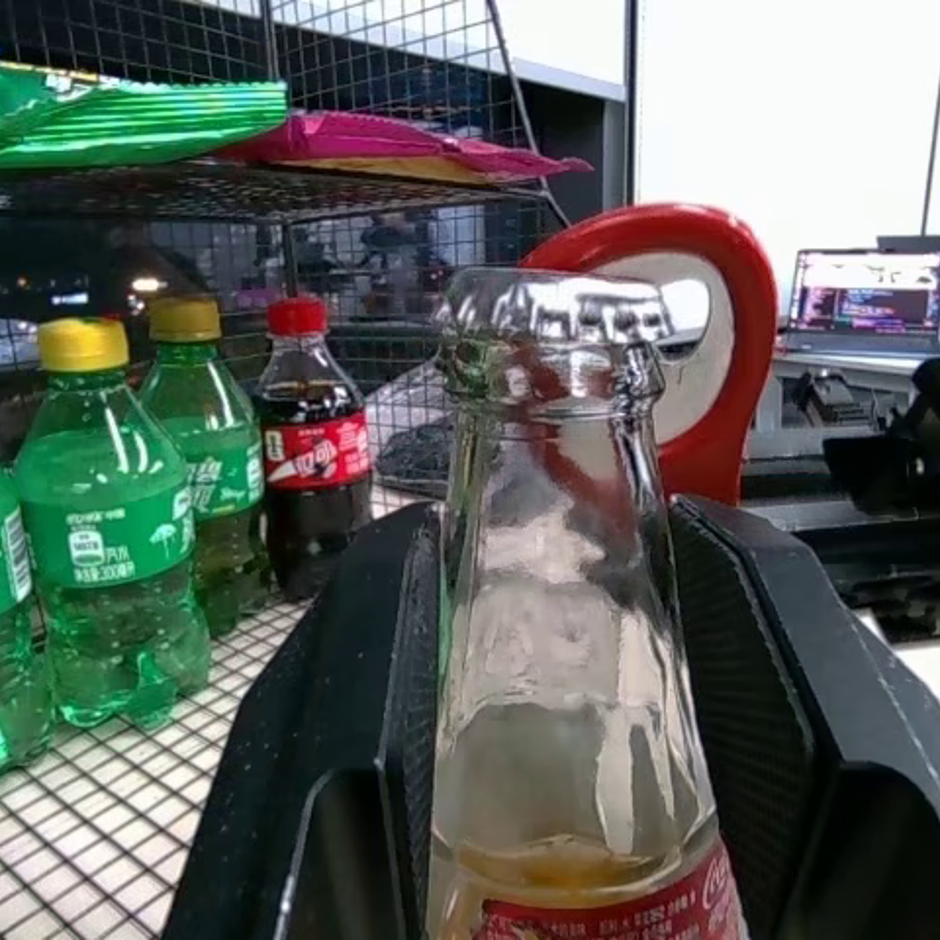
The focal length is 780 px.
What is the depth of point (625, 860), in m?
0.09
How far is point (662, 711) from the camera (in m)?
0.09
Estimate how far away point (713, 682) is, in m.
0.08
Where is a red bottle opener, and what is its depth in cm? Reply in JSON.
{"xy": [662, 245], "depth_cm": 11.1}
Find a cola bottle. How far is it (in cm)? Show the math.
Pixel: (318, 465)
Endpoints: (264, 451), (366, 444)
Size in the image = √((366 − 264)² + (451 − 444)²) = 102 px
Real size ≈ 5.6 cm
Distance from the camera = focal length × real size / size in the image = 780 × 5.6 / 102 = 42.8 cm
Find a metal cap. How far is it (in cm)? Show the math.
Pixel: (492, 302)
Endpoints: (444, 299), (669, 314)
Size in the image = √((669 − 444)² + (314 − 299)²) = 225 px
Real size ≈ 2.6 cm
Distance from the camera = focal length × real size / size in the image = 780 × 2.6 / 225 = 9.0 cm
